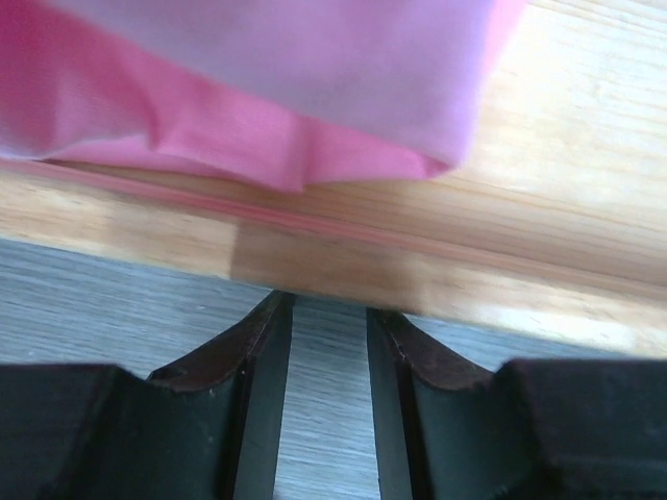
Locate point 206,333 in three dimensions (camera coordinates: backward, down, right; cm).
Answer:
(-15.1, 3.0, -4.7)

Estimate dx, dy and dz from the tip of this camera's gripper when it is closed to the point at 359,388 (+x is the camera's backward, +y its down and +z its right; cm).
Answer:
(-0.8, 3.6, 1.2)

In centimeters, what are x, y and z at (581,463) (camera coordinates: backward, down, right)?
(-3.0, 1.6, 1.9)

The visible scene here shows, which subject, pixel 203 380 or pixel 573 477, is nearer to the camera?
pixel 573 477

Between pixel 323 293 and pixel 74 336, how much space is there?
108 mm

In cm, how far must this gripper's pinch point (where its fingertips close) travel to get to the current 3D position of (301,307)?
1.0

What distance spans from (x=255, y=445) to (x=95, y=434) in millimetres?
55

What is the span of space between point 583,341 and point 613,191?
0.230 feet

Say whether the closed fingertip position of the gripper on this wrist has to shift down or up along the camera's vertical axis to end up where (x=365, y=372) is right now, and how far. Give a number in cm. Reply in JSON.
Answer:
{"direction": "down", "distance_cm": 2.9}

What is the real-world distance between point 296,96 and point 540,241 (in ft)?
0.323

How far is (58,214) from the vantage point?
0.091 metres

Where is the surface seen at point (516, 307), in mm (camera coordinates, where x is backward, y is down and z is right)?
(-101, 14, 45)

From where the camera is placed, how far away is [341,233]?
0.325ft

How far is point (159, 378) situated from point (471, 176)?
4.56 inches

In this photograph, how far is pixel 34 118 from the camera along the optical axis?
121 millimetres

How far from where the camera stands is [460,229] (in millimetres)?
144

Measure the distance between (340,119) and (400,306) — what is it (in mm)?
58

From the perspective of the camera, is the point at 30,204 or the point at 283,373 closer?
the point at 30,204

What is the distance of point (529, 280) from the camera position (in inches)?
3.96

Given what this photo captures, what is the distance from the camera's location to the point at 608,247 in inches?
5.81

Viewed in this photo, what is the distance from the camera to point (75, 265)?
0.144m

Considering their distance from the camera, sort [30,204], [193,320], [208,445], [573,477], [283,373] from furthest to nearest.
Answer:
[193,320] → [283,373] → [30,204] → [208,445] → [573,477]

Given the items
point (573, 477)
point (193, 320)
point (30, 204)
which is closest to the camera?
point (573, 477)

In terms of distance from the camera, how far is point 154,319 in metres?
0.149

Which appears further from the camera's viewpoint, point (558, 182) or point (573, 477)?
point (558, 182)

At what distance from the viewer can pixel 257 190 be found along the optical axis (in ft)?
0.452

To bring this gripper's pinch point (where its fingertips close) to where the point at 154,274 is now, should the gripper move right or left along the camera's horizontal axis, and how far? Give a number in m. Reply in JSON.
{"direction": "left", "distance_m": 0.062}
